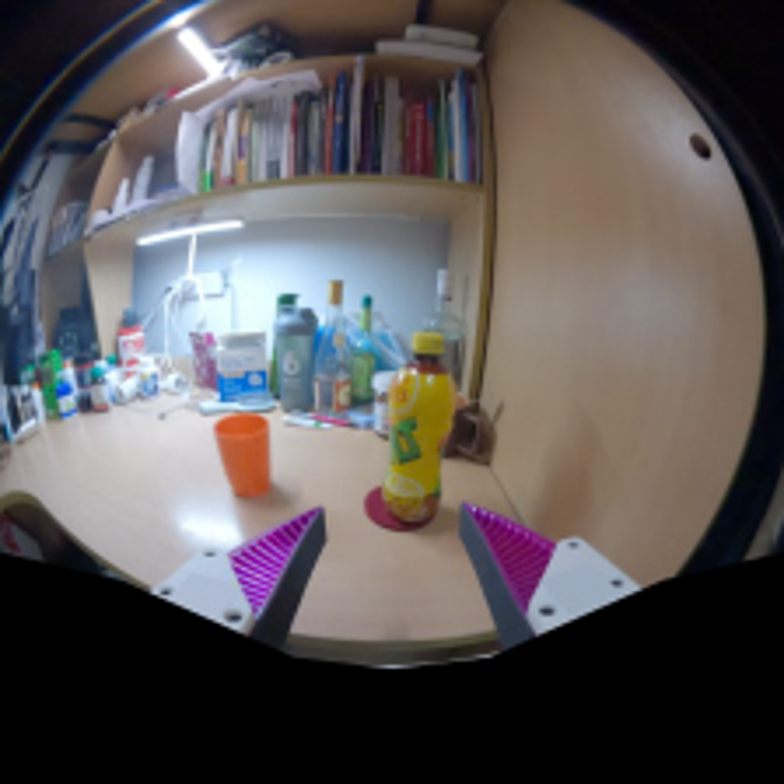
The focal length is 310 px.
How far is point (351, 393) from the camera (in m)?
0.66
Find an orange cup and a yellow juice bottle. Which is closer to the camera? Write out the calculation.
Orange cup: at (243, 439), depth ≈ 32.1 cm
Yellow juice bottle: at (421, 393), depth ≈ 28.4 cm
Comparison: 28.4 < 32.1
Closer: yellow juice bottle
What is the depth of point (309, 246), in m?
0.79
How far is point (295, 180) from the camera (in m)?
0.42
